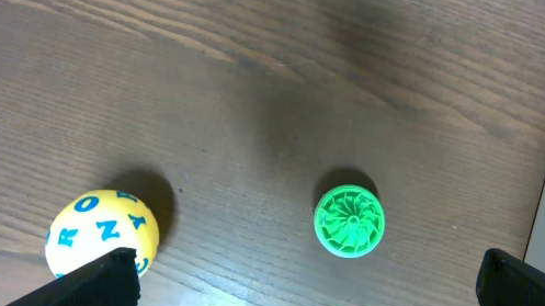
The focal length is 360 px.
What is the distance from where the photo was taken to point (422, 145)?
286 millimetres

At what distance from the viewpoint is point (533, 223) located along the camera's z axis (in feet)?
0.91

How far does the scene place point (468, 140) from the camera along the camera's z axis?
285mm

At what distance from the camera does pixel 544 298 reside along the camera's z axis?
0.07 meters

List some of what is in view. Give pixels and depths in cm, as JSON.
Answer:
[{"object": "yellow ball", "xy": [102, 231], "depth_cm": 22.3}, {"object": "green disc", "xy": [349, 219], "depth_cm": 25.3}]

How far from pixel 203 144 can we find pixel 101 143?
8.0cm

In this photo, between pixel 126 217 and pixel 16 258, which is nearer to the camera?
pixel 126 217

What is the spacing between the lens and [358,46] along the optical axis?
29.9 centimetres

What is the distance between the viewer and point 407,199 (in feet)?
0.92

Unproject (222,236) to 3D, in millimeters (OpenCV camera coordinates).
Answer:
(-38, 64, 282)

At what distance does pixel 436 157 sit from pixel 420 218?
0.05 metres

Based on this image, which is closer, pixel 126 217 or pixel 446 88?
pixel 126 217

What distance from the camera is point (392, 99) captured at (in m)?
0.29

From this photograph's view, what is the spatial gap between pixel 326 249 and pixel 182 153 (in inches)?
5.38

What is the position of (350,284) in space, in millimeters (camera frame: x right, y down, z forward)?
(61, 102, 274)

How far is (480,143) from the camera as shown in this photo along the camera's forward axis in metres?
0.28

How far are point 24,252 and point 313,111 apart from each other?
245mm
